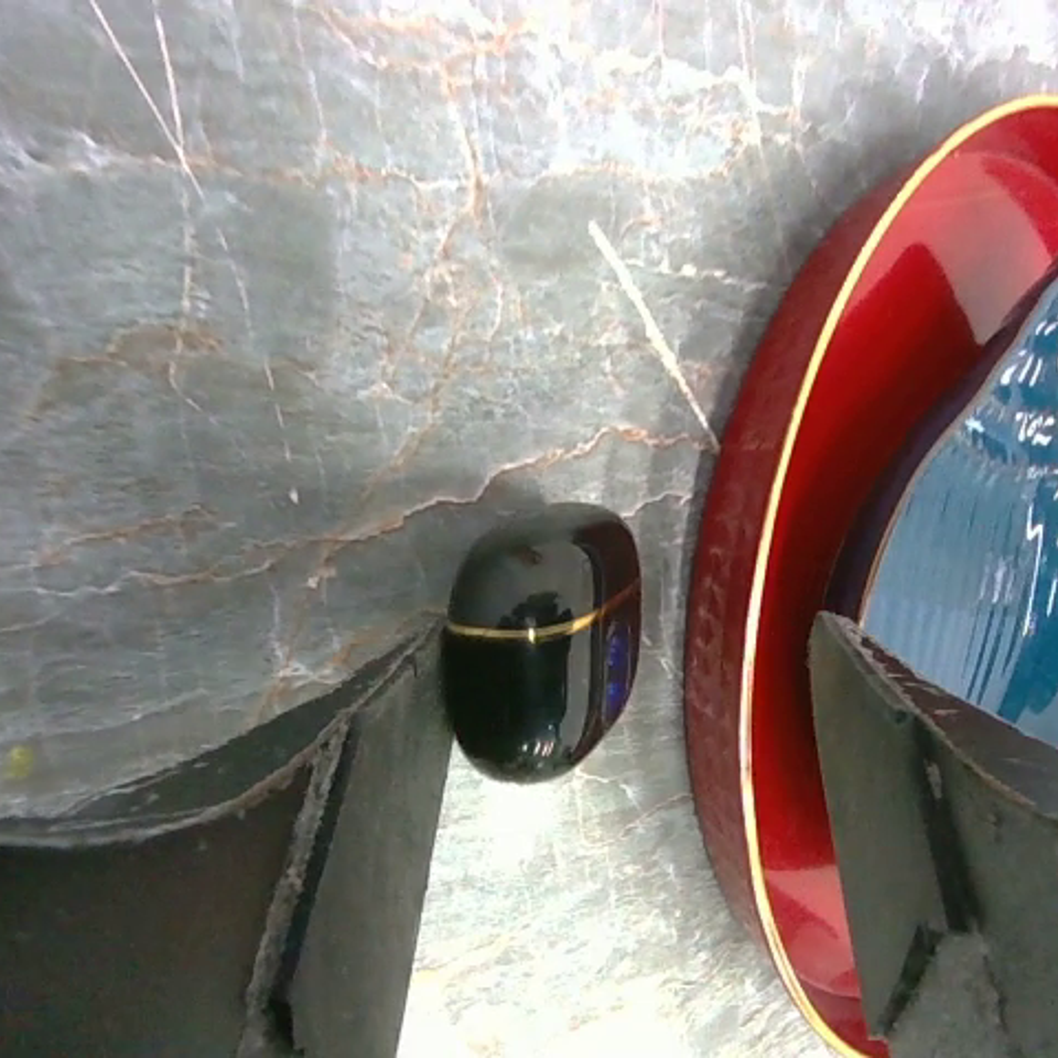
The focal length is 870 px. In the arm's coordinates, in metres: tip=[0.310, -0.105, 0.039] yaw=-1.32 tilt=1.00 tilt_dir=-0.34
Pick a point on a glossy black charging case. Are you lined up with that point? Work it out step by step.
Glossy black charging case: pixel (541, 640)
Where the gripper would land if it went straight down: (631, 639)
Gap right in the image ≈ -0.022 m
Gap up in the image ≈ 0.004 m
Image right, in the arm's axes = (cos(yaw), sin(yaw)) = (cos(-1.32), sin(-1.32)) = (0.248, -0.969)
Image up, in the arm's axes = (-sin(yaw), cos(yaw)) = (0.969, 0.248)
Move = gap right × image right + gap up × image up = -0.022 × (0.248, -0.969) + 0.004 × (0.969, 0.248) = (-0.002, 0.022) m
New position = tip + move = (0.310, -0.105) + (-0.002, 0.022) = (0.308, -0.083) m
Distance to move = √((-0.002)² + 0.022²) = 0.022 m
Lined up (within 0.02 m)? 0.022 ≥ 0.02, so no
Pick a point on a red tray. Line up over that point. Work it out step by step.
Red tray: pixel (748, 662)
Where the gripper would land if it went straight down: (631, 639)
Gap right in the image ≈ 0.036 m
Gap up in the image ≈ -0.012 m
Image right, in the arm's axes = (cos(yaw), sin(yaw)) = (cos(-1.32), sin(-1.32)) = (0.248, -0.969)
Image up, in the arm's axes = (-sin(yaw), cos(yaw)) = (0.969, 0.248)
Move = gap right × image right + gap up × image up = 0.036 × (0.248, -0.969) + (-0.012) × (0.969, 0.248) = (-0.003, -0.038) m
New position = tip + move = (0.310, -0.105) + (-0.003, -0.038) = (0.307, -0.143) m
Distance to move = √((-0.003)² + (-0.038)²) = 0.038 m
Lined up already (within 0.02 m)? 0.038 ≥ 0.02, so no
